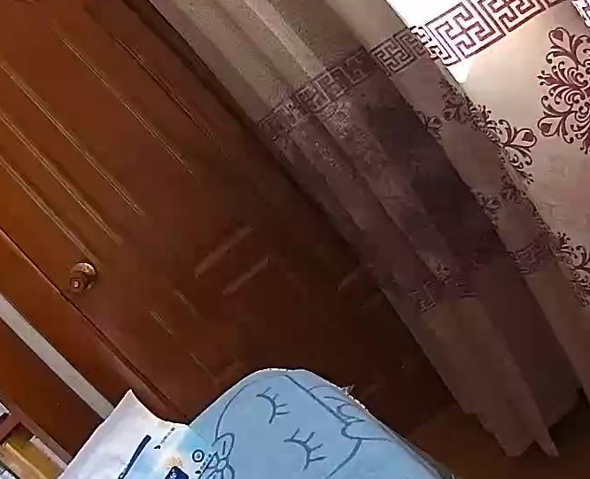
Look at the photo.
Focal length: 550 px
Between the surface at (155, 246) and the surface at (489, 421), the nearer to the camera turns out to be the surface at (489, 421).
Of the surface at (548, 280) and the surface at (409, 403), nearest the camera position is the surface at (548, 280).
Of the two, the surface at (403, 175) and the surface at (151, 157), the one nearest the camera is the surface at (403, 175).
